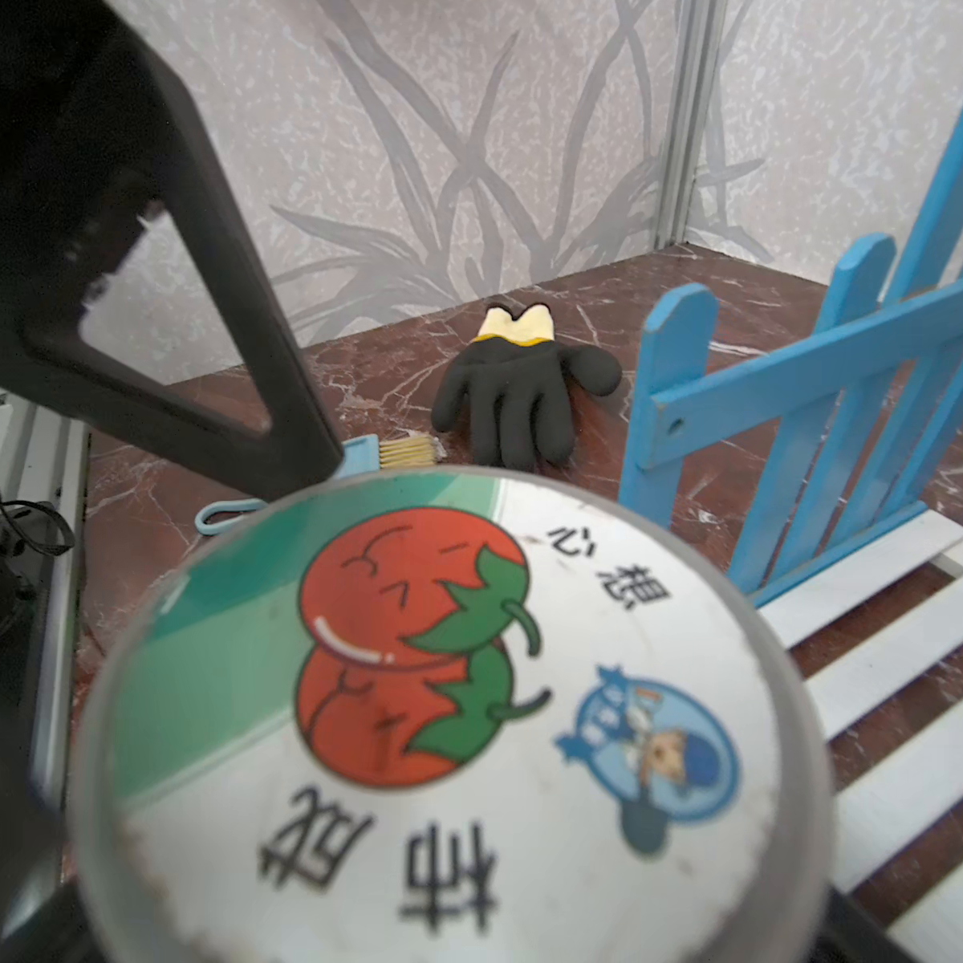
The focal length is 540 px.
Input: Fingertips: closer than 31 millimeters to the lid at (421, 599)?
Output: Nope.
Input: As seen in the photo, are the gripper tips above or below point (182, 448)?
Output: Below.
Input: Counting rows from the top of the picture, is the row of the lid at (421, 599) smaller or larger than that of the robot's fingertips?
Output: Smaller.
